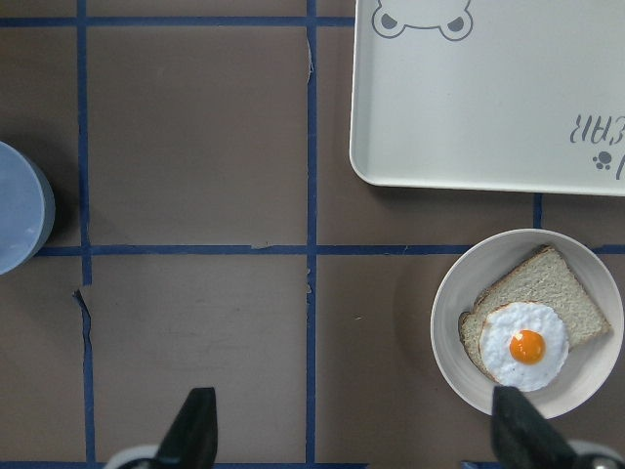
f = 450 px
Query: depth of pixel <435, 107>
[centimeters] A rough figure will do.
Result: That's 47 cm.
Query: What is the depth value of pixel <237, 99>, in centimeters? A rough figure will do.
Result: It's 47 cm away.
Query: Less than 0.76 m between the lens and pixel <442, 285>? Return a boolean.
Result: True
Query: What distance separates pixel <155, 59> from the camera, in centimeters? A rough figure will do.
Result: The camera is 47 cm from pixel <155, 59>.
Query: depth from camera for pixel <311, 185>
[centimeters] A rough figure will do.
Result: I'd say 48 cm.
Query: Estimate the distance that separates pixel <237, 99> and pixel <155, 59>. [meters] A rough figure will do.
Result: 0.09 m or so.
